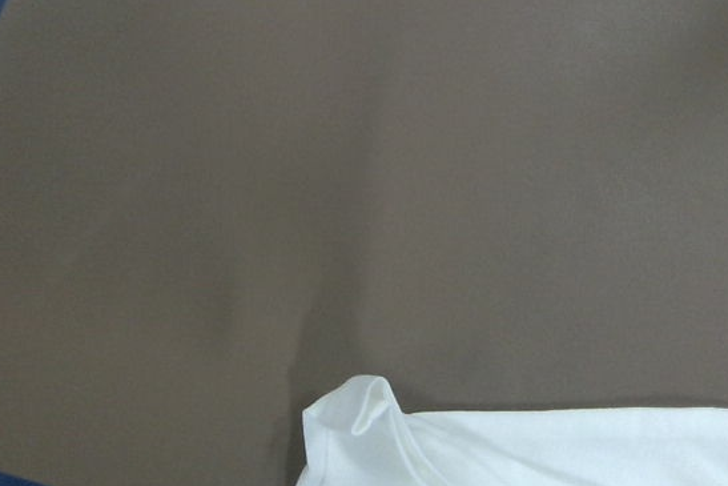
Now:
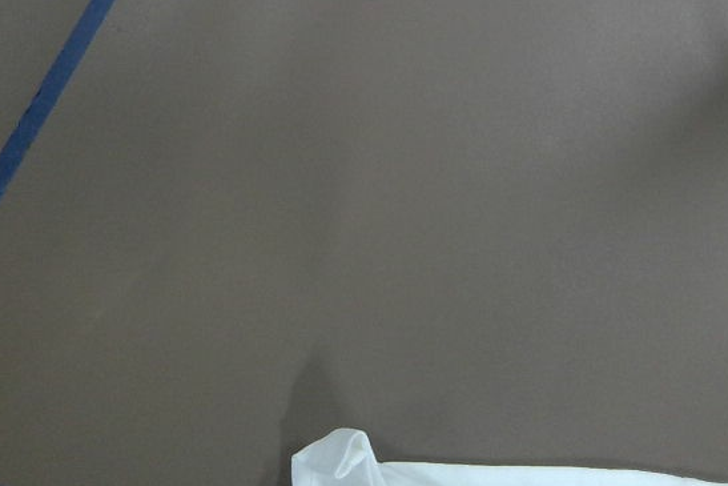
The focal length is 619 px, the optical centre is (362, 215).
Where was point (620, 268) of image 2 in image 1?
[683, 174]
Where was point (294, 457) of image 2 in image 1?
[305, 412]
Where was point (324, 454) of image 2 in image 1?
[338, 407]
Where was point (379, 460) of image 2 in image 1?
[405, 410]
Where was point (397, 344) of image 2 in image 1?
[420, 276]
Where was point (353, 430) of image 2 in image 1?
[371, 377]
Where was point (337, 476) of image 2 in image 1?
[355, 431]
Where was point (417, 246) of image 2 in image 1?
[437, 162]
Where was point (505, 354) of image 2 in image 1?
[549, 282]
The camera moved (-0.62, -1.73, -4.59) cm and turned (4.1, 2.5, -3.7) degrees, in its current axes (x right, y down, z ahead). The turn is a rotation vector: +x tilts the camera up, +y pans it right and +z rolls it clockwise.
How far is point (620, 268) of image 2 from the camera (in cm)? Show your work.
Match in image 1: (683, 174)
Lens distortion: small
Corrected for the turn = (683, 174) rotated by (-4.1, -2.5, 3.7) degrees = (650, 238)
Parallax in x = 650 - 620 = 30 px
Pixels from centre = 650 - 362 = 288 px
Depth = (focal length * move right - pixels from centre * move ahead) / parallax = (619 * (-0.62) - 288 * (-4.59)) / 30 = (-383.78 - (-1321.92)) / 30 = 938.14 / 30 = 31.3 cm
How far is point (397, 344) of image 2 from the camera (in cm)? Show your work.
Match in image 1: (420, 276)
Lens distortion: small
Corrected for the turn = (420, 276) rotated by (-4.1, -2.5, 3.7) degrees = (388, 324)
Parallax in y = 324 - 344 = -20 px
Pixels from centre = 324 - 215 = 109 px
Depth = (focal length * move down - pixels from centre * move ahead) / parallax = (619 * (-1.73) - 109 * (-4.59)) / (-20) = (-1070.87 - (-500.31)) / (-20) = -570.56 / (-20) = 28.5 cm
